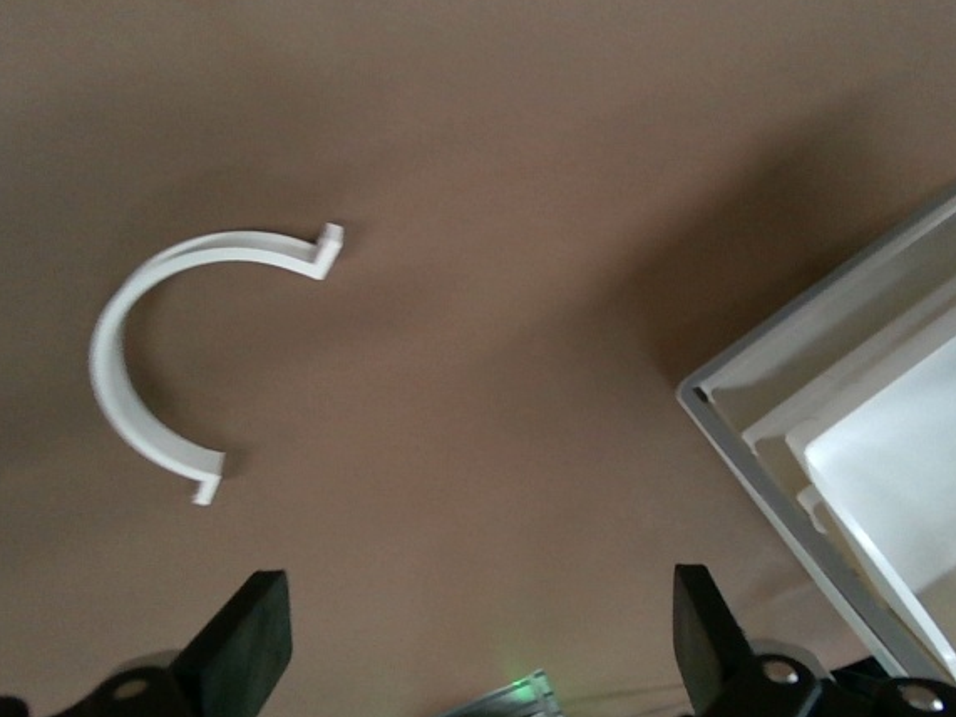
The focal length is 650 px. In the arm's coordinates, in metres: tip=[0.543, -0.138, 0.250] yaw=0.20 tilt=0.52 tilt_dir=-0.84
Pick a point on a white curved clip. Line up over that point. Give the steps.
White curved clip: at (143, 431)
Spot straight below the gripper: (384, 230)
Gap right in the picture ≈ -0.155 m
Gap up in the picture ≈ -0.099 m
Picture right, in the arm's axes = (cos(yaw), sin(yaw)) = (cos(0.20), sin(0.20)) = (0.980, 0.199)
Picture up, in the arm's axes = (-sin(yaw), cos(yaw)) = (-0.199, 0.980)
Move = gap right × picture right + gap up × picture up = -0.155 × (0.980, 0.199) + (-0.099) × (-0.199, 0.980) = (-0.132, -0.128) m
Target = tip + move = (0.543, -0.138) + (-0.132, -0.128) = (0.411, -0.266) m
Length of the move = √((-0.132)² + (-0.128)²) = 0.184 m
Lined up before moving (within 0.02 m)? 0.184 ≥ 0.02, so no
